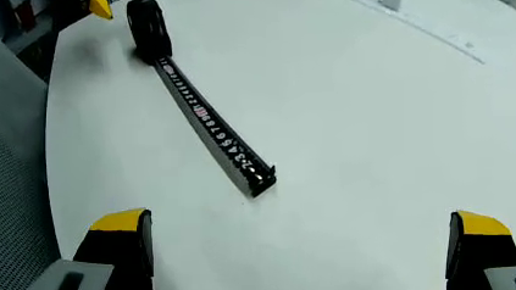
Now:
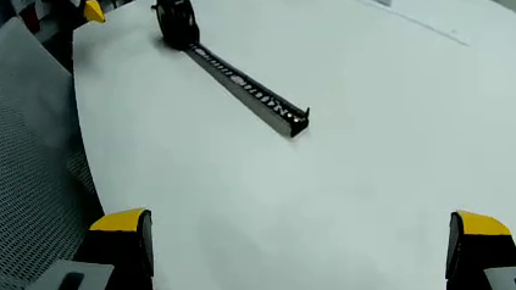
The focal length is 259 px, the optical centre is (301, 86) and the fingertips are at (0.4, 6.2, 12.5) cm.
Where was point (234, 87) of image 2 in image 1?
[197, 119]
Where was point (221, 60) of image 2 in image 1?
[188, 82]
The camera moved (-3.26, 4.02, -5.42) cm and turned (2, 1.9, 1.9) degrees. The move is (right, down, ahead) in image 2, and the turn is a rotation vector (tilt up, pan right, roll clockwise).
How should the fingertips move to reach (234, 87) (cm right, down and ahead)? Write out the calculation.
In image 1: (197, 119)
Lens distortion: too large to triangulate
Estimated depth ≈ 28.5 cm
Right of the camera = (x − centre x) × depth / focal length = (234 − 301) × 28.5 / 259 = -7.4 cm
Down from the camera = (y − centre y) × depth / focal length = (87 − 86) × 28.5 / 259 = 0.1 cm
From the fingertips = (right, down, depth) − fingertips = (-7.4, 0.1, 28.5) − (0.4, 6.2, 12.5) = (-7.8, -6.1, 16.0) cm
If I closed now, would that point be between the fingertips? no
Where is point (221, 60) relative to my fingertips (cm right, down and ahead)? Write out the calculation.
In image 1: (188, 82)
Lens distortion: too large to triangulate
Estimated depth ≈ 32.5 cm
Right of the camera ≈ -10.4 cm
Down from the camera ≈ -3.4 cm
From the fingertips = (right, down, depth) − fingertips = (-10.4, -3.4, 32.5) − (0.4, 6.2, 12.5) = (-10.8, -9.6, 20.0) cm
If I closed now, would that point be between the fingertips? no
